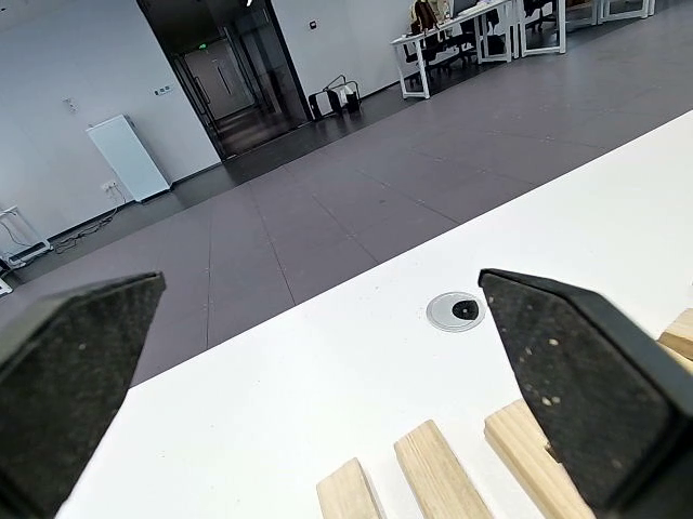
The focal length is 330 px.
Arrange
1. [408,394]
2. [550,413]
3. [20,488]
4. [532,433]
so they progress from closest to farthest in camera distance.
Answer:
[20,488] → [550,413] → [532,433] → [408,394]

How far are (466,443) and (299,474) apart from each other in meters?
0.142

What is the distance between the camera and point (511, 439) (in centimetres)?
22.8

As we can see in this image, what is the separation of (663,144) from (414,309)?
49.8 centimetres

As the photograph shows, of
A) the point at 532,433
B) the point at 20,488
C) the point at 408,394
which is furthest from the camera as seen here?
the point at 408,394

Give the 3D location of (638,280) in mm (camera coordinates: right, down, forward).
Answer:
(295, 9, 326)

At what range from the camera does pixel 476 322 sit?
349mm

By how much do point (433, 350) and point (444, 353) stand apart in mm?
11

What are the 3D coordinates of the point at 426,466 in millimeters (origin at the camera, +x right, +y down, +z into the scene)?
(60, 140, 235)

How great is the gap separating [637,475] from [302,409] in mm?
320

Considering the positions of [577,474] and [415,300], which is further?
[415,300]

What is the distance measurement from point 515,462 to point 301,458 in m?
0.174

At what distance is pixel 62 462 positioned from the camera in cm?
5.9

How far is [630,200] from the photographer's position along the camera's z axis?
42.9 centimetres

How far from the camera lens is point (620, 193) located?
448mm

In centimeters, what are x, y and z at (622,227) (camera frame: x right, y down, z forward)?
(33.5, -5.3, 39.3)

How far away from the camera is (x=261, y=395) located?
0.369m

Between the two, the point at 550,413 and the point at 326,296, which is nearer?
the point at 550,413

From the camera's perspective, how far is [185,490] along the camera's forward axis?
1.006 feet

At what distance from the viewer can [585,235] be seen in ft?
1.326

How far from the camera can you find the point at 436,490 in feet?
0.726

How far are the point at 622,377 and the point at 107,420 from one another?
0.326 feet

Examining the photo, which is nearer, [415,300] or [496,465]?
[496,465]
